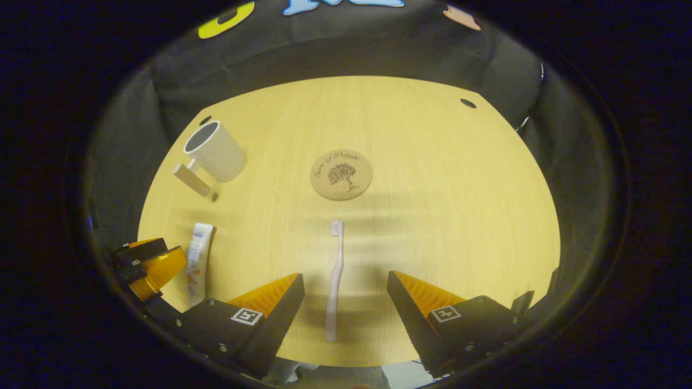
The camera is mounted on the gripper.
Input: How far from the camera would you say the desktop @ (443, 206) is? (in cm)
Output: 23.0
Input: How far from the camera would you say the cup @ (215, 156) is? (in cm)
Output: 21.3
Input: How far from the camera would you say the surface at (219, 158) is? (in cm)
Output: 22.2
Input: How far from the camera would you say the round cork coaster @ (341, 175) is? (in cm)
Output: 25.8
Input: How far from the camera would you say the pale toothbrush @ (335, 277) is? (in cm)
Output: 19.4
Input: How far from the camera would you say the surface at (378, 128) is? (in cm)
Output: 31.1
